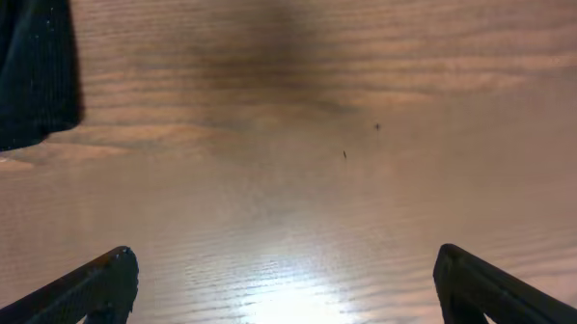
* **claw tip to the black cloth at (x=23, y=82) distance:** 0.264 m
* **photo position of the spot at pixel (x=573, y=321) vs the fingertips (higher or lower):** lower
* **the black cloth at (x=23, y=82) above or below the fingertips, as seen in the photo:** above
